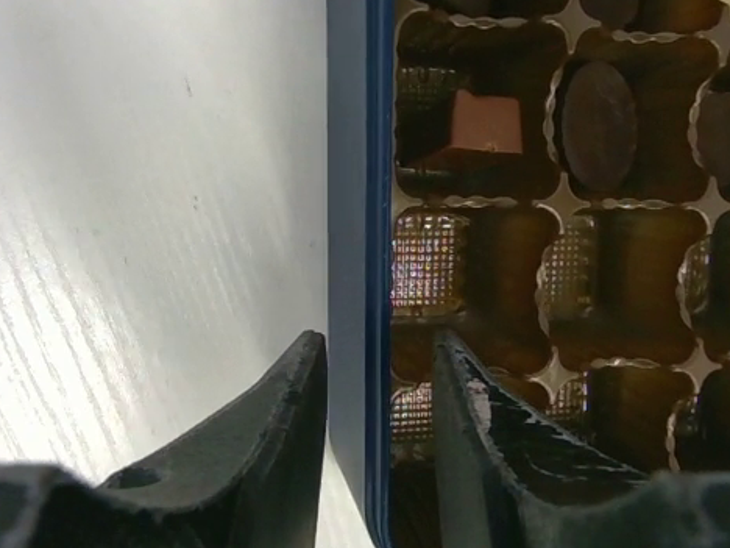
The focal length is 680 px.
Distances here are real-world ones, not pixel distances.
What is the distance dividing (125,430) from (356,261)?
3.52 inches

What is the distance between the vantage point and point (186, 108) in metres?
0.185

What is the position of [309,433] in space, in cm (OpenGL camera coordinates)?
(-0.9, -2.6, -11.0)

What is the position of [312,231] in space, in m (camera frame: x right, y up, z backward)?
(-0.015, 0.012, -0.197)

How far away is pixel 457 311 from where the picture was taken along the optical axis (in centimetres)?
19.5

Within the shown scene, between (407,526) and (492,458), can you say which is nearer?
(492,458)

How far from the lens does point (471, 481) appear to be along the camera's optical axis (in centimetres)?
7.9

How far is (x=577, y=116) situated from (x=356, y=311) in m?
0.078

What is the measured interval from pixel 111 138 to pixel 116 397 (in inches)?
2.82

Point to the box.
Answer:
(347, 117)

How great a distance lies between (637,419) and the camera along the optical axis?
185mm

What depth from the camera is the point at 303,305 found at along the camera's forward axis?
0.199 meters

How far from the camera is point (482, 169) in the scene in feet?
0.582

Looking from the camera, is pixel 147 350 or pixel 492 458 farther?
pixel 147 350

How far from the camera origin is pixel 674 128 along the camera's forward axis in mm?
178

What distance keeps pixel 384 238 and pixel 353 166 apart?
0.022 metres

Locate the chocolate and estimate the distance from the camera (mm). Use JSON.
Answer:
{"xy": [484, 125], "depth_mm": 168}

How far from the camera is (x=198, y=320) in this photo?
0.635 feet

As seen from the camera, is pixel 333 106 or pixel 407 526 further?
pixel 333 106
